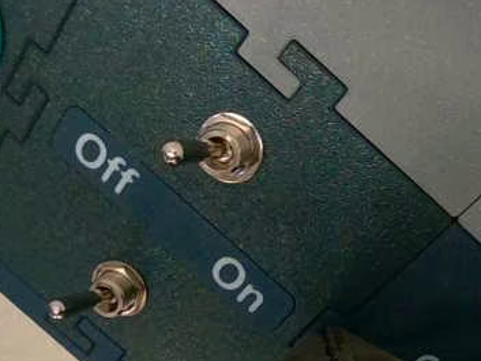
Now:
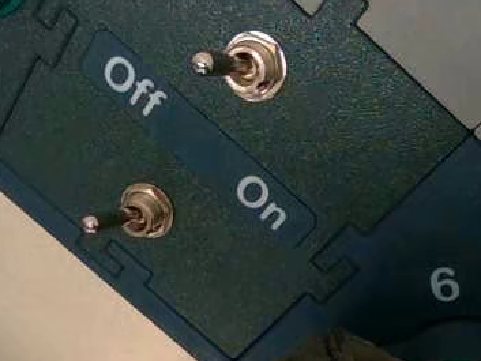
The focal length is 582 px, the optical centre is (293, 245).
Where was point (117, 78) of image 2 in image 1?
[89, 155]
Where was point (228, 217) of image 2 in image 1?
[203, 298]
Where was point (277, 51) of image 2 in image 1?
[253, 133]
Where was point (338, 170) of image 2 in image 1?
[317, 254]
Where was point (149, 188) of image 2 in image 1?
[121, 267]
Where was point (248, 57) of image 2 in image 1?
[223, 142]
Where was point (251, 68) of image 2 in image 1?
[226, 152]
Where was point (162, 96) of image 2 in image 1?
[135, 174]
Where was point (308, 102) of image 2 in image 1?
[286, 185]
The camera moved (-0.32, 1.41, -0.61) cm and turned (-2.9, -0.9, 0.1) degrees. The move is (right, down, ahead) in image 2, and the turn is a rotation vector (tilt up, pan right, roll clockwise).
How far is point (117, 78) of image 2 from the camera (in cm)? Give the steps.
In image 1: (89, 155)
Lens distortion: small
Without the rotation = (89, 155) rotated by (2.9, 0.9, -0.1) degrees = (97, 125)
Disparity in y = 125 - 78 = 47 px
Pixels from centre = 125 - 245 = -120 px
Depth = (focal length · move down - pixels from centre · move ahead) / disparity = (582 · 1.41 - (-120) · (-0.61)) / 47 = (820.62 - 73.2) / 47 = 747.42 / 47 = 15.9 cm
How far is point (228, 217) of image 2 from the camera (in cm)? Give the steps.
In image 1: (203, 298)
Lens distortion: small
Without the rotation = (203, 298) rotated by (2.9, 0.9, -0.1) degrees = (213, 268)
Disparity in y = 268 - 217 = 51 px
Pixels from centre = 268 - 245 = 23 px
Depth = (focal length · move down - pixels from centre · move ahead) / disparity = (582 · 1.41 - 23 · (-0.61)) / 51 = (820.62 - (-14.03)) / 51 = 834.65 / 51 = 16.4 cm
